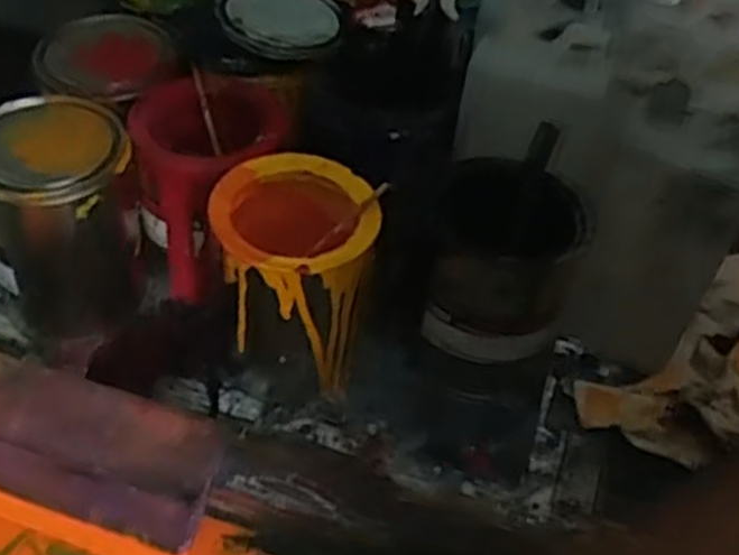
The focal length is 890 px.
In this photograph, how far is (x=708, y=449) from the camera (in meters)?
0.615

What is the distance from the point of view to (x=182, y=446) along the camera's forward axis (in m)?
0.529

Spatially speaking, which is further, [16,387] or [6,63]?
[6,63]

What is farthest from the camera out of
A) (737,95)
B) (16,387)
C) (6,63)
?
(6,63)

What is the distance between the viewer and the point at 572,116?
620 mm

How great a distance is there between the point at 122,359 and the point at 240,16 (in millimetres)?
270

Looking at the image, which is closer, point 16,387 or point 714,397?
point 16,387

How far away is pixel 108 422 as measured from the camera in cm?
54.0

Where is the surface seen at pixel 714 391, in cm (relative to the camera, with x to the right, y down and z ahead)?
(23.9, 7.9, 62.4)

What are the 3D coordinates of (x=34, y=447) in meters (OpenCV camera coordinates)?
(-0.207, 0.105, 0.541)

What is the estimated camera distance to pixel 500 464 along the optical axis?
629 mm

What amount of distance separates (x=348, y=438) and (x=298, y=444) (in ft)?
0.115

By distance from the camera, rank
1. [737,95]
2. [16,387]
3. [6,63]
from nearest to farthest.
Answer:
[16,387]
[737,95]
[6,63]

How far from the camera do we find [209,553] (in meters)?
0.529

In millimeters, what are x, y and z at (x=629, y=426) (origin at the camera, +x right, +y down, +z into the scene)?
(184, 105, 635)

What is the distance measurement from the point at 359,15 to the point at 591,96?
0.205 meters

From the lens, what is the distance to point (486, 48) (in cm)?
62.5

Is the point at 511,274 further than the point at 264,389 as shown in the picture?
No

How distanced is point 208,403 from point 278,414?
2.02 inches

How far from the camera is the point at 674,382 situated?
64.7 centimetres

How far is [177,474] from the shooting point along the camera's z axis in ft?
1.723

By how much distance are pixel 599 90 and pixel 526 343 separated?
0.182 meters

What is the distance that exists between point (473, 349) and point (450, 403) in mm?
55
